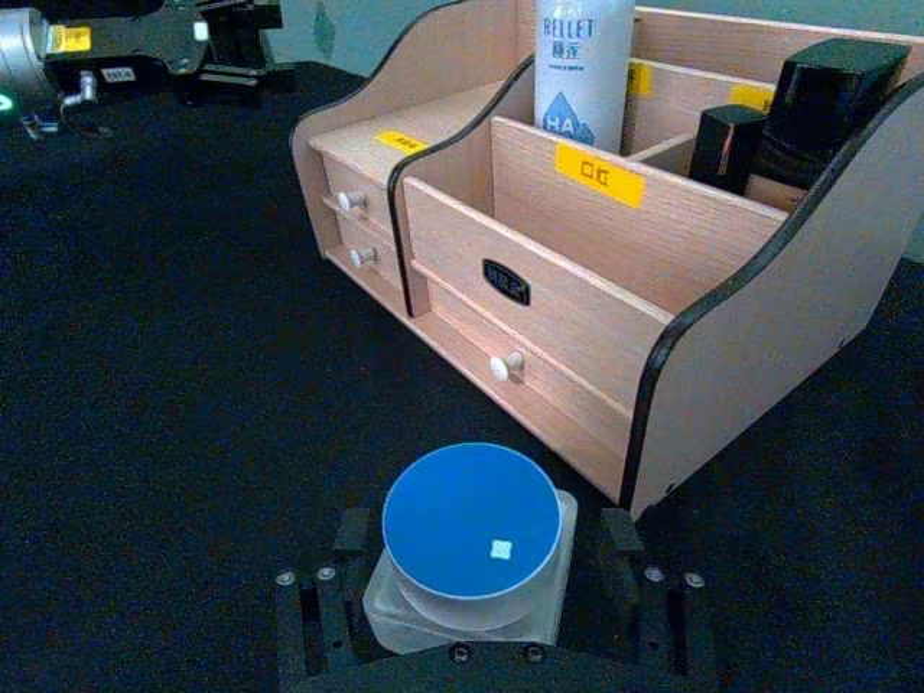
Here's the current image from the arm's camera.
[request] I'm about to grab the blue lid. How wide is it?
(A) 8 millimetres
(B) 51 millimetres
(C) 28 millimetres
(D) 15 millimetres
[reply] B
[request] Find the distance between the blue lid and the camera.
(A) 257 millimetres
(B) 165 millimetres
[reply] B
